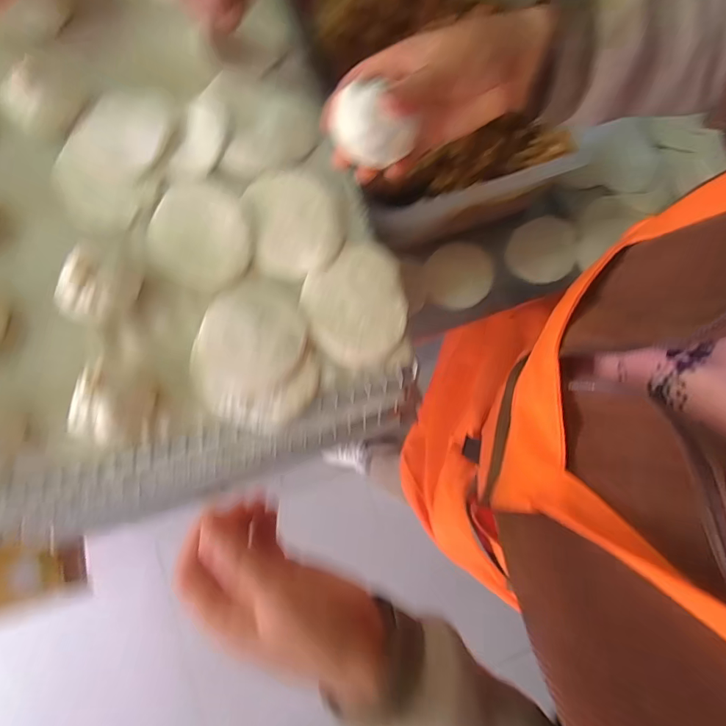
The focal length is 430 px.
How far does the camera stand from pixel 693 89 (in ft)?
0.985

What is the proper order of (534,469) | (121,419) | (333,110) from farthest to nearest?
(121,419) > (333,110) > (534,469)

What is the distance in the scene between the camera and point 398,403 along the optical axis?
14.42 inches

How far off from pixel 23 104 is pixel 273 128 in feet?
0.691

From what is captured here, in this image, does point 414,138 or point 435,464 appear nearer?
point 414,138

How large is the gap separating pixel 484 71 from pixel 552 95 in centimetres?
5.5

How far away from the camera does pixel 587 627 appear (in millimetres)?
215

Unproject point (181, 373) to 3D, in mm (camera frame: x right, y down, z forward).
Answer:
(-155, 9, 368)

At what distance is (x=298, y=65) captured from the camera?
0.410 m

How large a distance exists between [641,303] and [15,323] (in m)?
0.447

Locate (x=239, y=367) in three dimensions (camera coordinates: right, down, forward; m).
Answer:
(-0.098, 0.004, 0.342)

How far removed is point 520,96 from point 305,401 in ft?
0.890

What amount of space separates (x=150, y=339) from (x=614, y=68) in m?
0.392

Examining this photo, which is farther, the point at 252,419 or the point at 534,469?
the point at 252,419

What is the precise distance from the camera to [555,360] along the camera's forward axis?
0.865ft

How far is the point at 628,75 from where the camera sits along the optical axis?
0.939ft

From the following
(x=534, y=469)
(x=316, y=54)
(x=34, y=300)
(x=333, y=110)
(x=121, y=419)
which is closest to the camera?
(x=534, y=469)

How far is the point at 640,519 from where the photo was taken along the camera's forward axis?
0.658 feet

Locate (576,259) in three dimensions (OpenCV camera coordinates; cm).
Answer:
(26.8, -12.9, 54.1)

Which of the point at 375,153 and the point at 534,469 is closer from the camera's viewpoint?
the point at 534,469

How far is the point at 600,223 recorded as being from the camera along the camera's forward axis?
54.7 centimetres

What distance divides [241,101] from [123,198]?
0.138m

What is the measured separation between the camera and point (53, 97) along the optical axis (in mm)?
378
